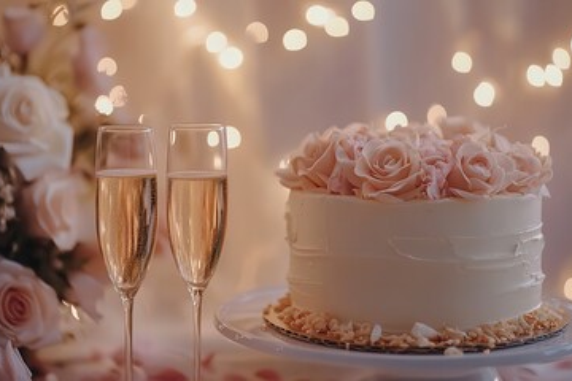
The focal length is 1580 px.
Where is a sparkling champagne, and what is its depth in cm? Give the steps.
Position in the image: (126, 224)
Endpoints: (126, 170), (126, 294)
Size in pixels = 294 - 170 = 124 px
Actual size ≈ 8.4 cm
Depth = focal length * actual size / size in pixels = 1580 * 8.4 / 124 = 107.0 cm
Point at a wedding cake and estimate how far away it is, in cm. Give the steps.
Position in the image: (415, 238)
Endpoints: (288, 238), (542, 238)
Size in pixels = 542 - 288 = 254 px
Actual size ≈ 17.8 cm
Depth = focal length * actual size / size in pixels = 1580 * 17.8 / 254 = 110.7 cm
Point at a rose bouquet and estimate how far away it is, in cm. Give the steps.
Position in the image: (415, 162)
Endpoints: (288, 162), (548, 162)
Size in pixels = 548 - 288 = 260 px
Actual size ≈ 18.2 cm
Depth = focal length * actual size / size in pixels = 1580 * 18.2 / 260 = 110.6 cm
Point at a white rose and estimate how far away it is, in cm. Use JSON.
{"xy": [24, 121], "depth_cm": 117.9}
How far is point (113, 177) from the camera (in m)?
1.054
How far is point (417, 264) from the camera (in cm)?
108.9
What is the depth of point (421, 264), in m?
1.089
